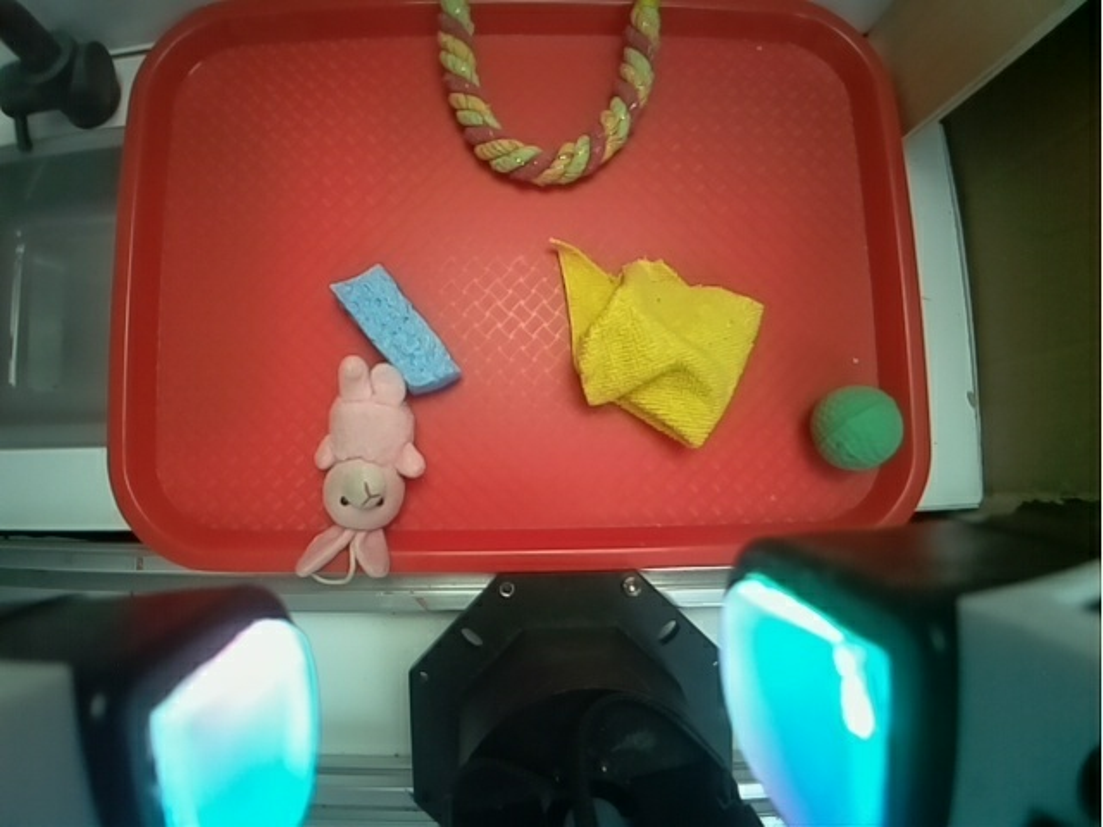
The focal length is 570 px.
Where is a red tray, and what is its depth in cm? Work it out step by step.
Position in the image: (155, 207)
Edges: (114, 286), (916, 286)
Span in the image = 916 − 114 = 802 px
Physical span ≈ 40.6 cm
Depth = focal length × physical span / span in the image = 570 × 40.6 / 802 = 28.9 cm
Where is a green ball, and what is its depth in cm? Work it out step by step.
Position in the image: (855, 429)
Edges: (810, 429), (903, 429)
Span in the image = 903 − 810 = 93 px
Physical span ≈ 4.5 cm
Depth = focal length × physical span / span in the image = 570 × 4.5 / 93 = 27.6 cm
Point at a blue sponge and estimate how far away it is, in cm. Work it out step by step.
Position in the image: (395, 328)
Edges: (355, 277), (444, 389)
Span in the image = √((444 − 355)² + (389 − 277)²) = 143 px
Physical span ≈ 6.7 cm
Depth = focal length × physical span / span in the image = 570 × 6.7 / 143 = 26.7 cm
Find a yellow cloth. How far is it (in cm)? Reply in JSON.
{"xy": [664, 348], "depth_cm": 24.3}
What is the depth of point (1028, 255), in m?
0.261
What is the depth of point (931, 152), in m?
0.302
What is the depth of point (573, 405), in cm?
28.4
